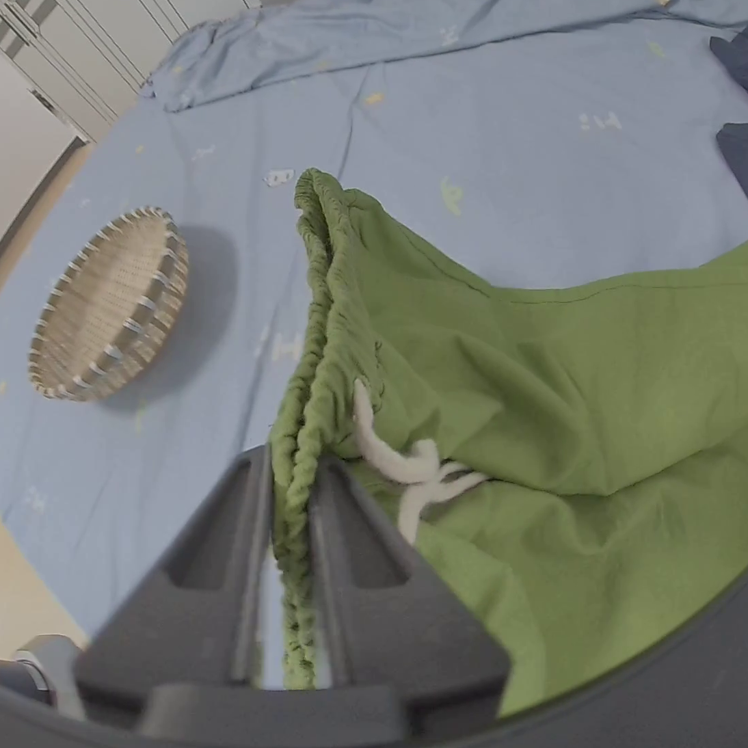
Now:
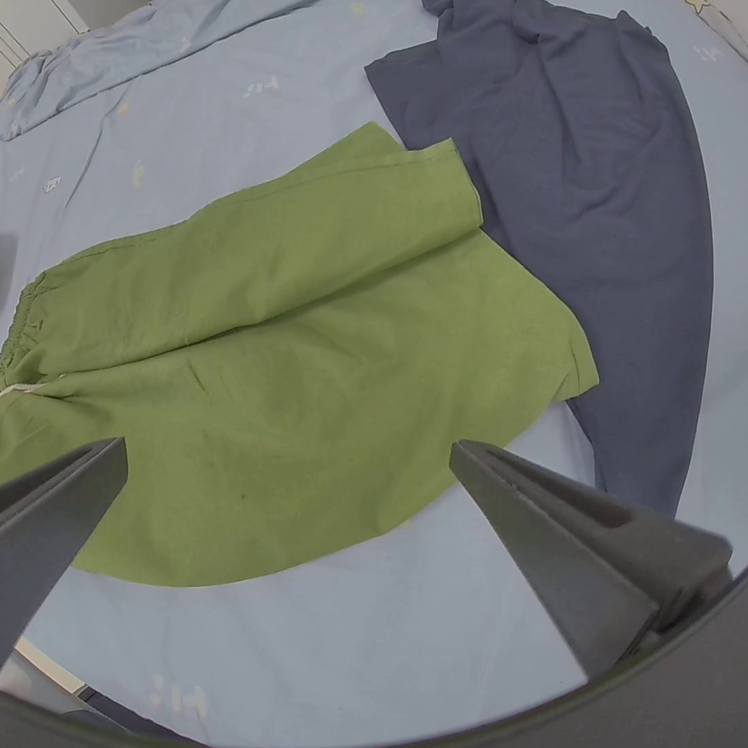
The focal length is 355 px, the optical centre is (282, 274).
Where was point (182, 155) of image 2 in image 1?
[522, 187]
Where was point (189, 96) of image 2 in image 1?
[486, 104]
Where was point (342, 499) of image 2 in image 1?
out of view
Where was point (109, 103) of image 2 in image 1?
[342, 89]
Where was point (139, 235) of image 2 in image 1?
[504, 295]
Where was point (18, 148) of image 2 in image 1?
[197, 124]
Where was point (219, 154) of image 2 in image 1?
[581, 200]
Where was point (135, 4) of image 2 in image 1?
out of view
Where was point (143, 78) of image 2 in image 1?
[387, 66]
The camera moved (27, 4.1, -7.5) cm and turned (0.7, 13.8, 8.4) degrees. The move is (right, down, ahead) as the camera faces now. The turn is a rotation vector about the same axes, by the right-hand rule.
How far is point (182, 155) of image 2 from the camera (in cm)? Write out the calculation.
Match in image 1: (522, 187)
Lens distortion: too large to triangulate
Depth by eye ≈ 42.8 cm
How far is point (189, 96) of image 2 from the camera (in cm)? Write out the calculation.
Match in image 1: (486, 104)
Lens distortion: too large to triangulate
Depth by eye ≈ 50.6 cm
